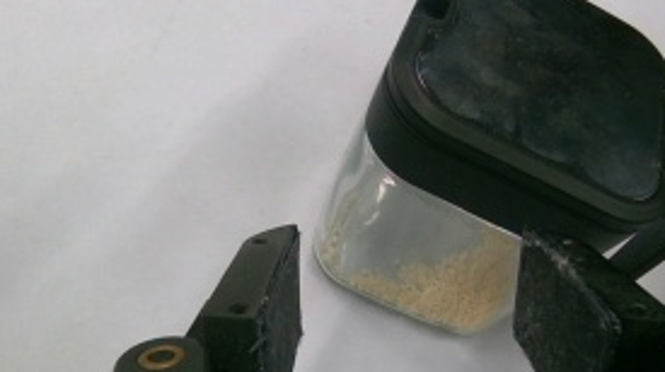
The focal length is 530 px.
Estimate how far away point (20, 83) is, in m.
0.186
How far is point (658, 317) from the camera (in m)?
0.071
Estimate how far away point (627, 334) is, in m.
0.072
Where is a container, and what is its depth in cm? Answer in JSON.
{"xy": [530, 134], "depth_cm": 12.8}
